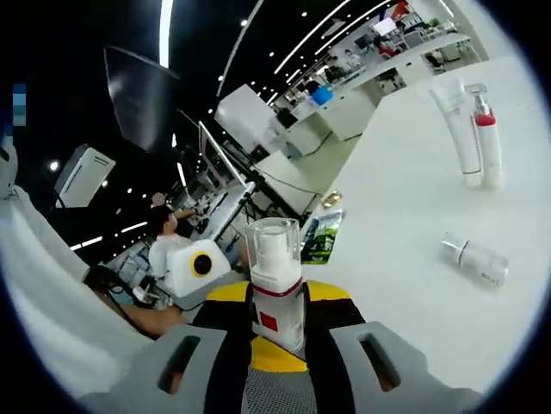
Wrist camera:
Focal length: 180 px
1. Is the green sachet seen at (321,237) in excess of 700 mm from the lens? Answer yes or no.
no
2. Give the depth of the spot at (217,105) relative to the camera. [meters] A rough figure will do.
It's 4.33 m away.
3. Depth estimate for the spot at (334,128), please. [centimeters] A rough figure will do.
Roughly 285 cm from the viewpoint.
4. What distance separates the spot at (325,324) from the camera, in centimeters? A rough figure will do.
It's about 6 cm away.
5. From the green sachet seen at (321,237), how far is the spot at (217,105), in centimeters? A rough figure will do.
Somewhere around 510 cm.
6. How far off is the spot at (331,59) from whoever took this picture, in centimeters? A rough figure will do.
Depth: 419 cm.
